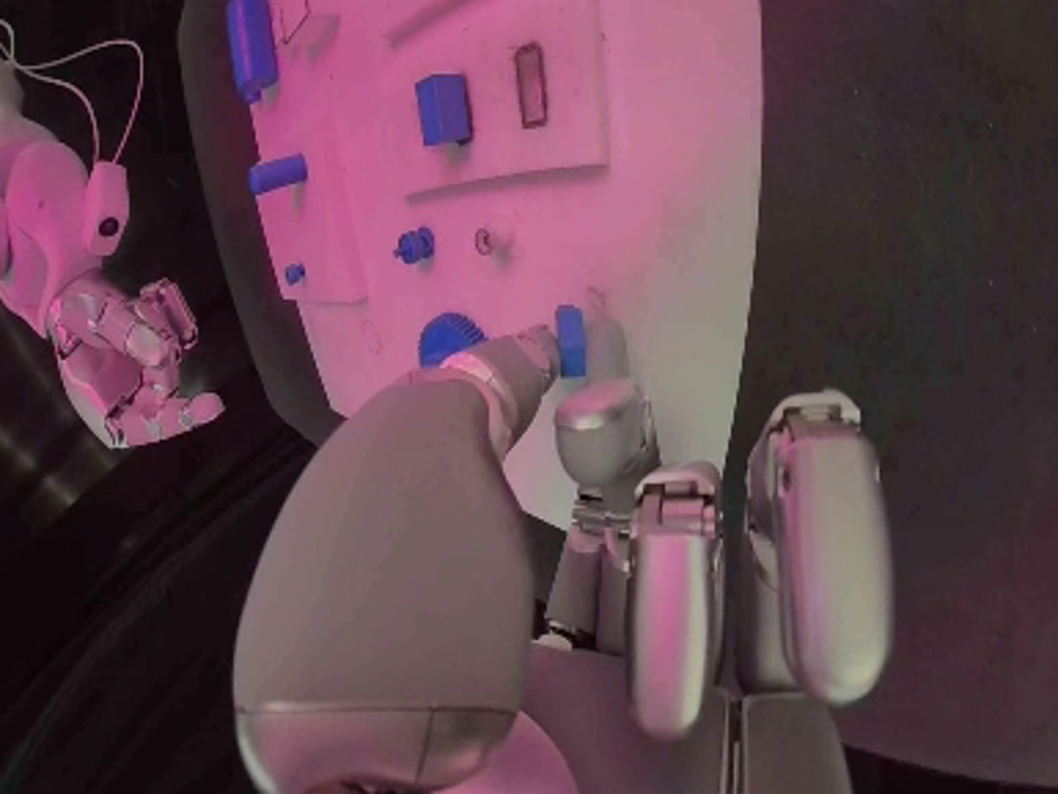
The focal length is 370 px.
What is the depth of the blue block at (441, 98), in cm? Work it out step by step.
Physical size: about 2.2 cm
Opposite edges: (439, 74), (447, 140)
Apparent size = sqrt((447 - 439)^2 + (140 - 74)^2) = 66 px
Distance = focal length * physical size / apparent size = 370 * 2.2 / 66 = 12.3 cm
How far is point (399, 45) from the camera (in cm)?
13.9
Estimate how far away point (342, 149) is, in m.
0.193
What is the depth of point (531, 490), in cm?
22.3
